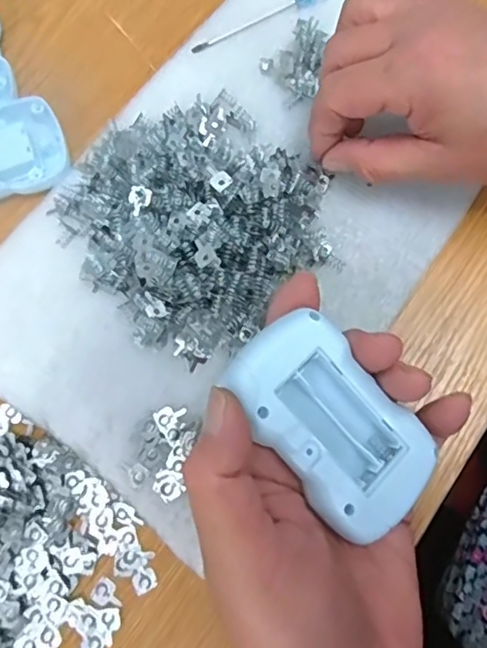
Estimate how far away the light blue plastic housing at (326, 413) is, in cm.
22.4
